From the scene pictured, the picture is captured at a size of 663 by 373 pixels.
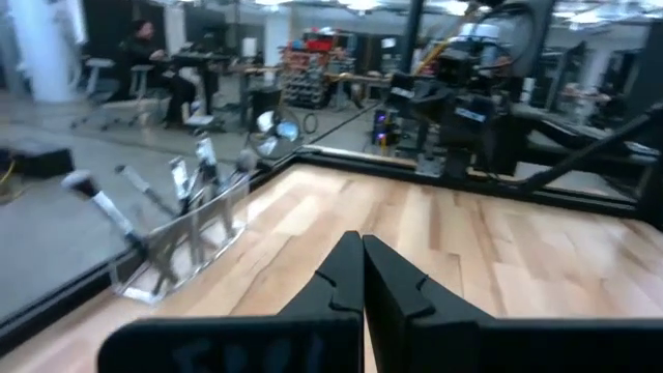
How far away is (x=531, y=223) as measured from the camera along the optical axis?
1.828 ft

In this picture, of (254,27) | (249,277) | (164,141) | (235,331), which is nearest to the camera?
(235,331)

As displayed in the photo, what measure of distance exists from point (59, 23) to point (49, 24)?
0.361 ft

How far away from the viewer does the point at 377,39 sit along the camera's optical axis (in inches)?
153.79

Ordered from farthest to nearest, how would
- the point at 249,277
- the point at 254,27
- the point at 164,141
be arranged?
1. the point at 254,27
2. the point at 164,141
3. the point at 249,277

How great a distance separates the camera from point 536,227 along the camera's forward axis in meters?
0.545

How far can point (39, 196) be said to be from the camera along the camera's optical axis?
2.303 m

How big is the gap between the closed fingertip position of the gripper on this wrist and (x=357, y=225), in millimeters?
401

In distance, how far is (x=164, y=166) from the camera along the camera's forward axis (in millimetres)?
3003

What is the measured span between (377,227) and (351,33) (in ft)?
12.863

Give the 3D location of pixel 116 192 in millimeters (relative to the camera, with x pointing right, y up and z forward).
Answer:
(-1592, -20, 2431)

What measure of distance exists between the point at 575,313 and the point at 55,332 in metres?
0.501

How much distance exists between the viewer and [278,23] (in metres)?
4.102

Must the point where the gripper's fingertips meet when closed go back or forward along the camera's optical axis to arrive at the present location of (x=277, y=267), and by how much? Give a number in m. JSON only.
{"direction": "forward", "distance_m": 0.283}

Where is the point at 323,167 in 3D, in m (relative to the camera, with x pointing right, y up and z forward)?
(-0.024, 0.049, 0.751)

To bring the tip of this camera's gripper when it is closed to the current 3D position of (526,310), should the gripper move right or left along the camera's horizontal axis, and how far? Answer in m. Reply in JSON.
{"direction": "right", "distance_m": 0.195}

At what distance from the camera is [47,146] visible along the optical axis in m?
2.721

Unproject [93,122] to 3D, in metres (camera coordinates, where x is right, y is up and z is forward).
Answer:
(-2.984, 0.827, 4.115)

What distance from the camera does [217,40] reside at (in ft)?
13.453

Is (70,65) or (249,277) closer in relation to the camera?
(249,277)

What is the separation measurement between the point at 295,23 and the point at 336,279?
453.7 centimetres

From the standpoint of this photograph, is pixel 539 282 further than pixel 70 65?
No

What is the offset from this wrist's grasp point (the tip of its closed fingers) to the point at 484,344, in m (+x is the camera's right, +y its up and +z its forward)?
(0.007, 0.002, -0.072)

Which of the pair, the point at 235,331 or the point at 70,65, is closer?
the point at 235,331

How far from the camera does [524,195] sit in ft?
2.152

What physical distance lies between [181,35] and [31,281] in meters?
3.191

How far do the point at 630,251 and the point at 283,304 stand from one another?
516 millimetres
